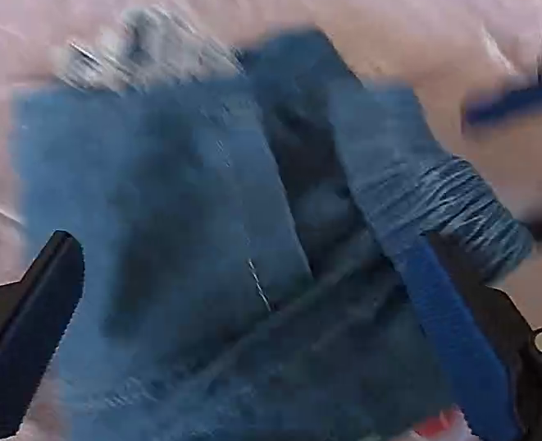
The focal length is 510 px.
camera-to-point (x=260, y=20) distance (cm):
33.1
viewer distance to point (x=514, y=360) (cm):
7.6
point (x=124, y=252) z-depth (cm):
15.2
